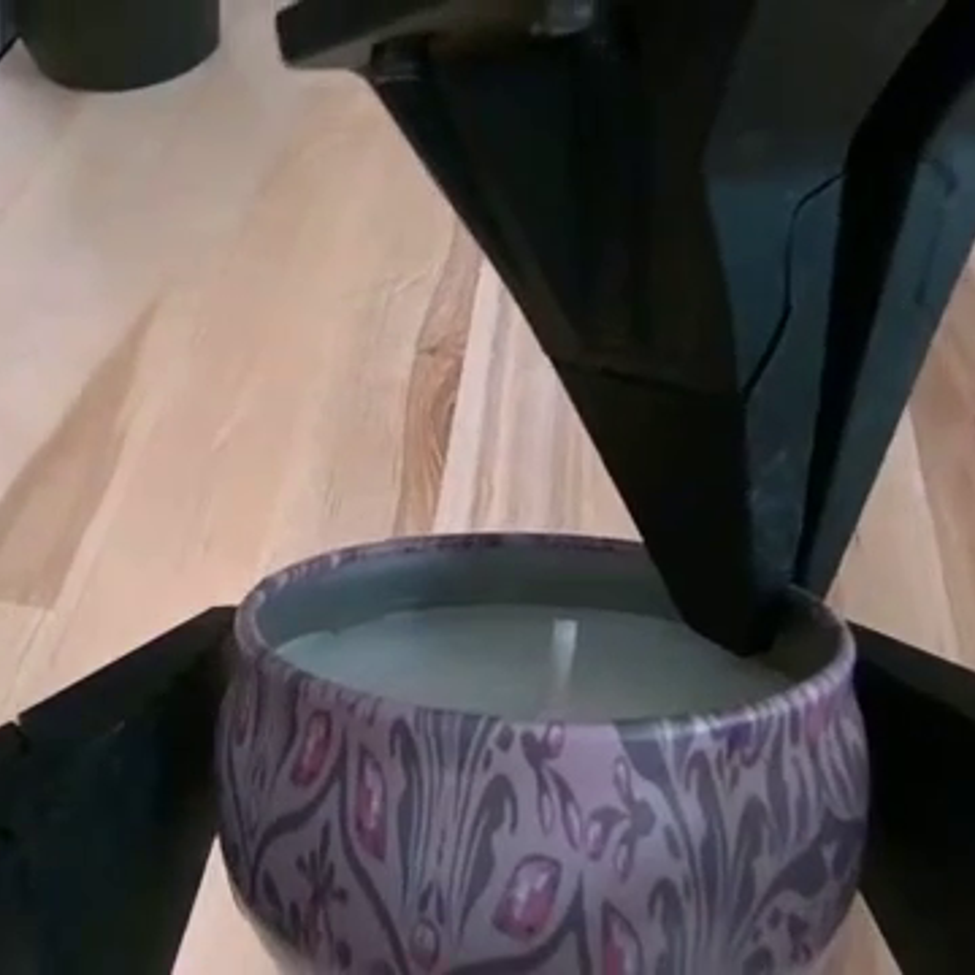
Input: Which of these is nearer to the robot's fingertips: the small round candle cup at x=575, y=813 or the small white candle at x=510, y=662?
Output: small white candle
